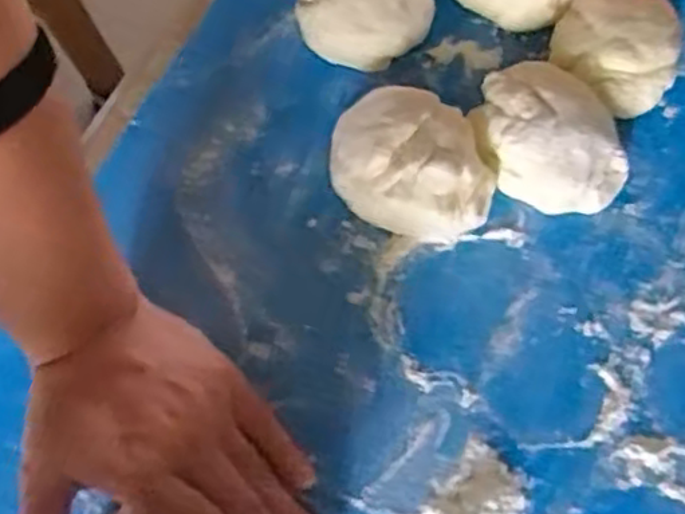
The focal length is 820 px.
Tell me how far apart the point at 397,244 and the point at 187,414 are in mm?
150

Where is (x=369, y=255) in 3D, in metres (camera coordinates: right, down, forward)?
(0.017, -0.002, 0.494)

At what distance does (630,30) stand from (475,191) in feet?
0.461

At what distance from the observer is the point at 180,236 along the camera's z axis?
0.508m

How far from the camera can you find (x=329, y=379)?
1.551ft

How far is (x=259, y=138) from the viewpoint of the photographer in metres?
0.526

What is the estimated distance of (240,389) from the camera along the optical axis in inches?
18.20

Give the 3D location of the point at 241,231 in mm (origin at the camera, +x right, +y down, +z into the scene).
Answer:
(-59, -17, 504)

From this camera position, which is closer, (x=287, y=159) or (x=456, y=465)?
(x=456, y=465)

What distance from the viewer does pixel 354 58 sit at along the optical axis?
0.513 metres

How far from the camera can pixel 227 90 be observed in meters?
0.540

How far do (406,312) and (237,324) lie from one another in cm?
9.7

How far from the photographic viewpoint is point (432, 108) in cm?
47.2

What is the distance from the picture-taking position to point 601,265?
1.556 feet

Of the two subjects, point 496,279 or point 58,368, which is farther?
point 496,279

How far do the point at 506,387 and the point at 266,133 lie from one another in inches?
8.51

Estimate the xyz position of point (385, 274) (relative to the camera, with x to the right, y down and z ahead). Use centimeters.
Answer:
(2.7, 0.9, 49.0)

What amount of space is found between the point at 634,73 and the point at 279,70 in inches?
9.07

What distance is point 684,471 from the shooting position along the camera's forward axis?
1.440ft

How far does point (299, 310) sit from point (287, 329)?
0.042 ft
